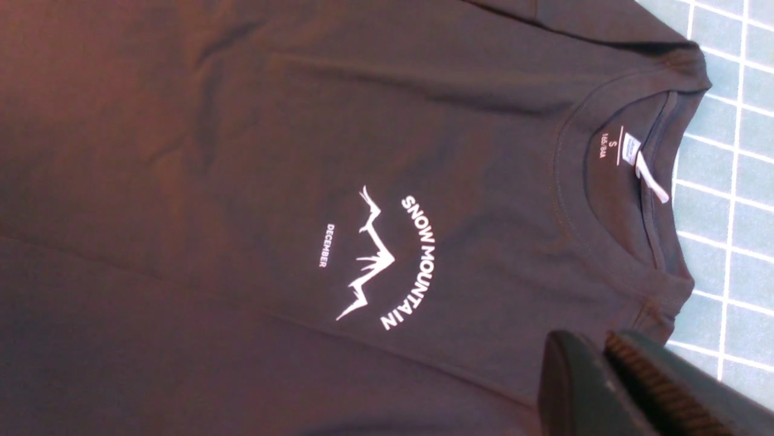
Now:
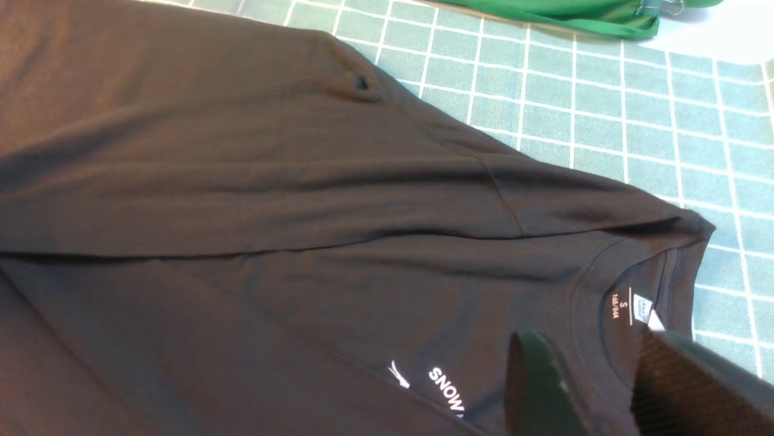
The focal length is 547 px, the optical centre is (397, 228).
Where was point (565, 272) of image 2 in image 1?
[557, 108]
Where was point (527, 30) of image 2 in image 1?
out of view
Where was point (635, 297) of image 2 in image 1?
[626, 136]
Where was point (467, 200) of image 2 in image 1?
[461, 17]
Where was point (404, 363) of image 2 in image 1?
[376, 189]
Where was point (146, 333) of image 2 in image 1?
[90, 132]
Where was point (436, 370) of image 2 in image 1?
[410, 199]
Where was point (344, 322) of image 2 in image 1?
[315, 140]
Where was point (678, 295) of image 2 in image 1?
[666, 141]
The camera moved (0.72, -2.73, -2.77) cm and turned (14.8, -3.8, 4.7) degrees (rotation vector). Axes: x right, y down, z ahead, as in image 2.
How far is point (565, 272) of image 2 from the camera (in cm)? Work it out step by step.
Same point in image 1: (557, 108)
Lens distortion: small
With the camera's turn undone = (557, 108) rotated by (-14.8, 3.8, -4.7) degrees = (588, 236)
Disparity in y = 236 - 272 = -36 px
Pixels from centre = 236 - 228 = 8 px
Depth = (focal length * move down - pixels from centre * move ahead) / disparity = (547 * (-2.73) - 8 * (-2.77)) / (-36) = (-1493.31 - (-22.16)) / (-36) = -1471.15 / (-36) = 40.9 cm
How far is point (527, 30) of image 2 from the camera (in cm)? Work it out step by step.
Same point in image 1: out of view, so can't triangulate
Depth by eye ≈ 54.4 cm
